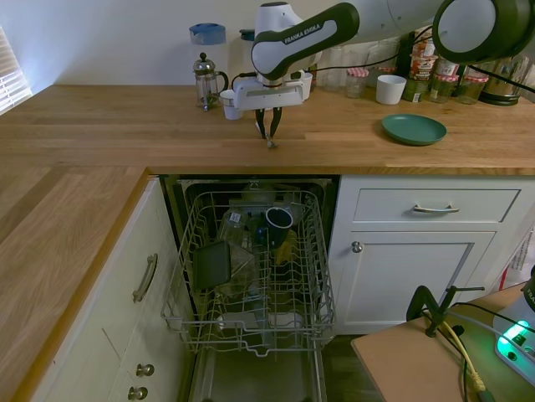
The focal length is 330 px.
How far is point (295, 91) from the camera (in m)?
0.911
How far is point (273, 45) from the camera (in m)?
0.673
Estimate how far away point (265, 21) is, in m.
0.759
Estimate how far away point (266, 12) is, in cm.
75.0
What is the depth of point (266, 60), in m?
0.693
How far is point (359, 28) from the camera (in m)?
0.579
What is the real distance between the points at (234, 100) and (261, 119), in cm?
9.6
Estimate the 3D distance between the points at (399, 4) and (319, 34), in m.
0.140
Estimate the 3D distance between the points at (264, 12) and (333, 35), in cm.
24.1
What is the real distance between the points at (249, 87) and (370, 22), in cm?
36.9
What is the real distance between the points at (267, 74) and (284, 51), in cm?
6.6
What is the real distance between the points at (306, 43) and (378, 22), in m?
0.132
